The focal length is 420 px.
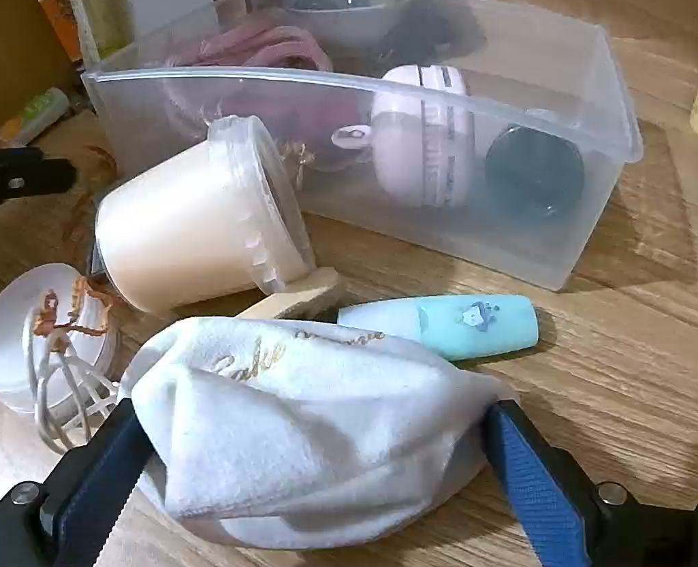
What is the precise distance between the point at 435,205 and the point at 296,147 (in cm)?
6.1

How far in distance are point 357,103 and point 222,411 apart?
10.5 centimetres

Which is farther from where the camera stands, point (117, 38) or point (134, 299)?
point (117, 38)

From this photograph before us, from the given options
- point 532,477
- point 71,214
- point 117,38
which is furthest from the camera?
point 117,38

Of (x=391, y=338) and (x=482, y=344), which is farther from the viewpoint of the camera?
(x=482, y=344)

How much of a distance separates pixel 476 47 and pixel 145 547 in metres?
0.307

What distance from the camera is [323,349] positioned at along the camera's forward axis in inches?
3.84

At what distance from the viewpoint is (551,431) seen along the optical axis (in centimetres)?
12.3

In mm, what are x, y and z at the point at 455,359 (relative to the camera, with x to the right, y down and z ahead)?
(36, 26, 138)

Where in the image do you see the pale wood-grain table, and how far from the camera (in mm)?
(628, 383), 129 mm

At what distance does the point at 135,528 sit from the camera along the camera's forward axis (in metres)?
0.108

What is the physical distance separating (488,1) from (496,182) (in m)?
0.157

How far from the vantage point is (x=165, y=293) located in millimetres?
135

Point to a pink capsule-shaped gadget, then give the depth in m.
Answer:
(418, 138), 0.134 m

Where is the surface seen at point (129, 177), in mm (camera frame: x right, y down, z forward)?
(-141, -70, 239)

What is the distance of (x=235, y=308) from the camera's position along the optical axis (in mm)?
160

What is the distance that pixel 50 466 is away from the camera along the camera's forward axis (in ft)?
0.394

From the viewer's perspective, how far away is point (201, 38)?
22.7cm

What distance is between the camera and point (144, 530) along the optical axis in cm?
10.8

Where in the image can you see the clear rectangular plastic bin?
[588,178]
